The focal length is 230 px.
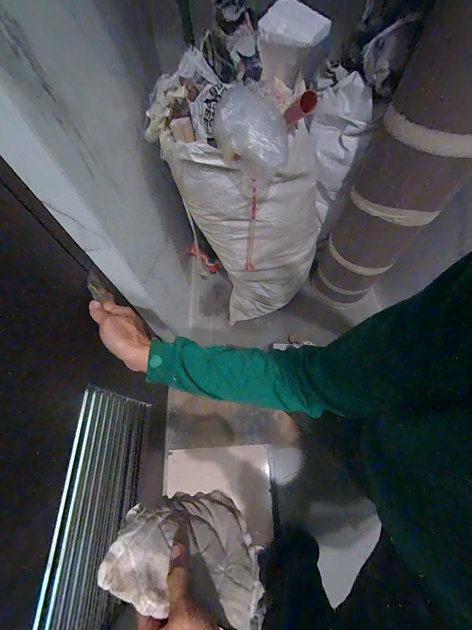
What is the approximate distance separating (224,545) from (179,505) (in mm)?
76

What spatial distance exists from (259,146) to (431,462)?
1.928ft

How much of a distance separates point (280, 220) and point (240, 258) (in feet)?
0.49

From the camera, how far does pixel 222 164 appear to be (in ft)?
1.36

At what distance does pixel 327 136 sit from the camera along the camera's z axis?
59.5 centimetres

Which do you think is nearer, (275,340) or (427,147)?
(427,147)

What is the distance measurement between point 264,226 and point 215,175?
0.585ft

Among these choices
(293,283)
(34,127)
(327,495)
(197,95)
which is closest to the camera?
(34,127)

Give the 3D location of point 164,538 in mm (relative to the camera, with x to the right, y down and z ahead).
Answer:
(-85, 265, 274)

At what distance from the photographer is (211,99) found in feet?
1.24

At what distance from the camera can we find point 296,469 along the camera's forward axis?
660 mm

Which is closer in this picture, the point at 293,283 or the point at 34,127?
the point at 34,127

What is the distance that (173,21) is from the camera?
43.2 cm

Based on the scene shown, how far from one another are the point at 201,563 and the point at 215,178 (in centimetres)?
58.0

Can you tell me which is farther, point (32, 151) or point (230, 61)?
point (230, 61)

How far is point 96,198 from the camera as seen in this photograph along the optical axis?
31.8cm

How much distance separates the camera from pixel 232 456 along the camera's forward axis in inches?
27.41

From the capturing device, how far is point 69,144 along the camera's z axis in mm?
271

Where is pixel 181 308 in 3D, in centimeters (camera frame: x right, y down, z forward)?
(-20.8, -2.4, 88.7)

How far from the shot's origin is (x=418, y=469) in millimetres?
399

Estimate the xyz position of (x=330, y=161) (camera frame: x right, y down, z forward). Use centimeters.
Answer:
(25.8, -42.0, 63.3)

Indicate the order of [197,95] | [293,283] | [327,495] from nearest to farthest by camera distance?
[197,95] < [327,495] < [293,283]

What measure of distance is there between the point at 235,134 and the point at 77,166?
0.746ft
